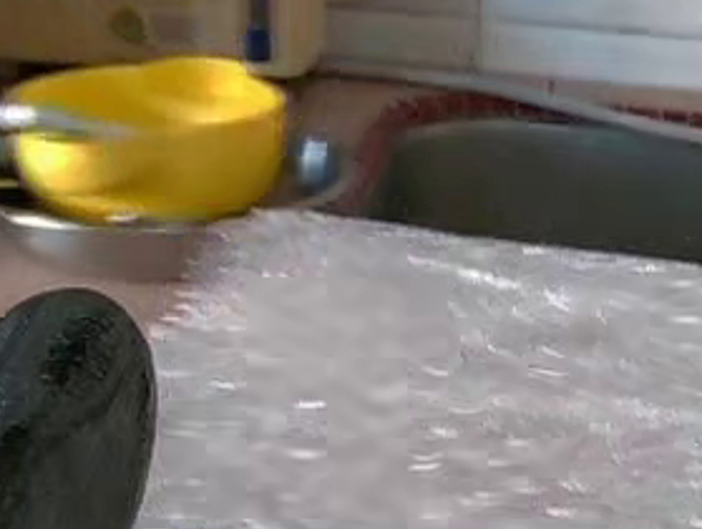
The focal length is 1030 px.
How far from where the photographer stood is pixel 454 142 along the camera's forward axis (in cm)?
66.9

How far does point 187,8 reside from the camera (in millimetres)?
608

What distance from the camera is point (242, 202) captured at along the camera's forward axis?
424 millimetres

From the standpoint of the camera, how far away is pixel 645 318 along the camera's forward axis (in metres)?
0.316

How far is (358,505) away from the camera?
244 mm

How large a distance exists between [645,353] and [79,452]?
0.800 ft

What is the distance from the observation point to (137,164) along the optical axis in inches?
15.11

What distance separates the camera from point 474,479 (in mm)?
250

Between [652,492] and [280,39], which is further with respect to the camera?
[280,39]

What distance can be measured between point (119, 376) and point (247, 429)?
178mm

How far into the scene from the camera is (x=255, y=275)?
0.342 metres

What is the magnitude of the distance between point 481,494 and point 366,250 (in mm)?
133

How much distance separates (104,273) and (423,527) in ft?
0.653

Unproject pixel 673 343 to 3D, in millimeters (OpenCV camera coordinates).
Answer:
(98, 24, 304)

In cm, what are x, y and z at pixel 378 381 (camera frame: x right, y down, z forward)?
(0.8, 3.3, 28.6)

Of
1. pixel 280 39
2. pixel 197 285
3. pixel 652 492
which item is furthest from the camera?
pixel 280 39

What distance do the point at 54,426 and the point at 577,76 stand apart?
0.711m

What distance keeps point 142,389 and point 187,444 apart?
16.9 centimetres

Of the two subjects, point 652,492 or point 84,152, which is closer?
point 652,492

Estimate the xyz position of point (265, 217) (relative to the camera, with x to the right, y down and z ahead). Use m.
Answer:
(-0.032, -0.017, 0.380)

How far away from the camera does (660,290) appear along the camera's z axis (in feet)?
1.096

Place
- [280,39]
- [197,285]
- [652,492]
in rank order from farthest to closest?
[280,39]
[197,285]
[652,492]

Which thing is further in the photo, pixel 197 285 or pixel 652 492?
pixel 197 285
